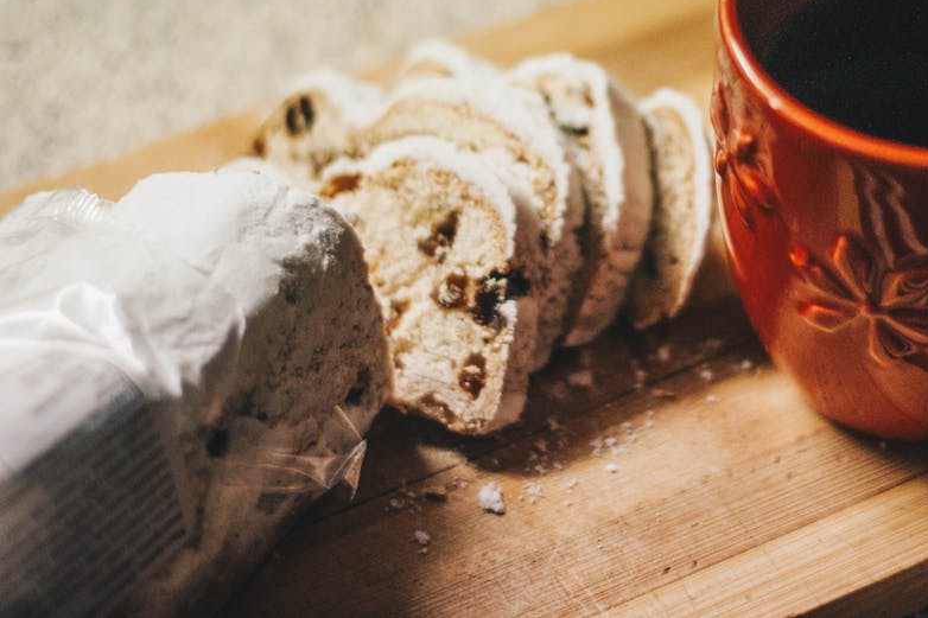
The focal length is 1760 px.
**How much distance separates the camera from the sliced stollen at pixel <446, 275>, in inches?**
15.6

